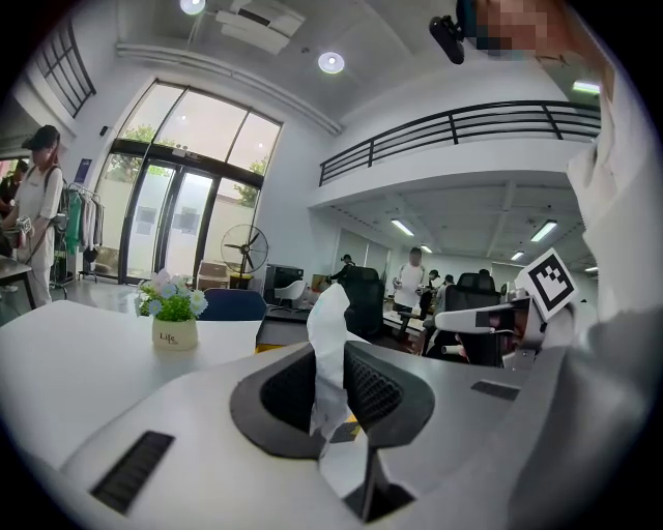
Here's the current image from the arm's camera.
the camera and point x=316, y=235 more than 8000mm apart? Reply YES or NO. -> NO.
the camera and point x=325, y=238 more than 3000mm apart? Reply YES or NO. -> YES.
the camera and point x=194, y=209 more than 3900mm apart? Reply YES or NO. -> NO.
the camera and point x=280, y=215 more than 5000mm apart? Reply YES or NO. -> NO.
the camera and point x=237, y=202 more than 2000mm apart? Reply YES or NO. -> YES.
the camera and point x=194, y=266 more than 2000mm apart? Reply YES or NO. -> YES.
